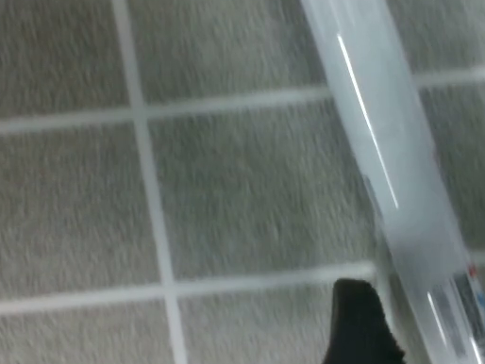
1. How far away from the viewer does point (478, 12) sit?
11.8 centimetres.
2. How far away from the viewer does point (23, 86) sit?
12.2 centimetres.
3. How far away from the viewer does point (456, 103) sit?
12.2 centimetres.
4. How far away from the viewer does point (54, 215) sit?
12.8 centimetres.
5. How far away from the viewer does point (107, 341) sit?
13.5 centimetres.
